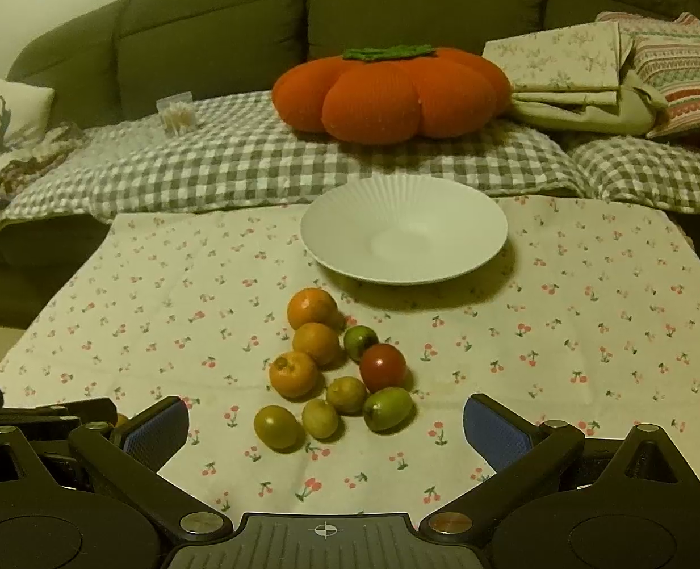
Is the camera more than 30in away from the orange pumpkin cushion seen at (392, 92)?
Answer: no
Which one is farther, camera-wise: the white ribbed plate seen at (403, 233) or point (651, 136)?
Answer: point (651, 136)
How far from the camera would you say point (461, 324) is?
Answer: 13.6in
